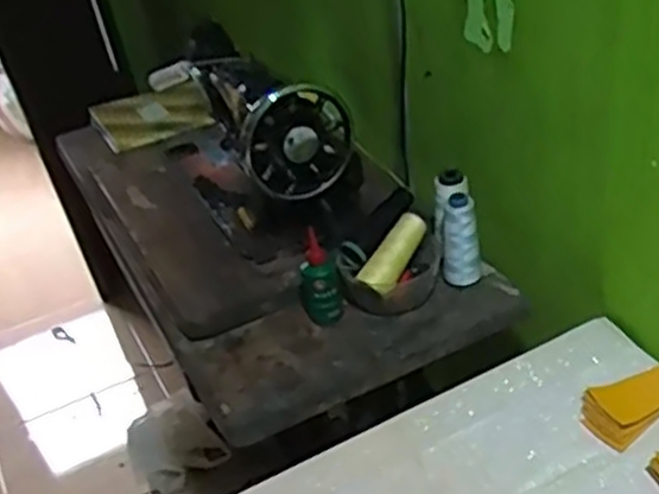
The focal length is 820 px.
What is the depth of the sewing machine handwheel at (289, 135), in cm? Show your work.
Endpoints: (296, 84), (296, 202)
Real span ≈ 13.8 cm
Span in pixels = 202 − 84 = 118 px
Depth = focal length × real span / span in pixels = 820 × 13.8 / 118 = 95.9 cm
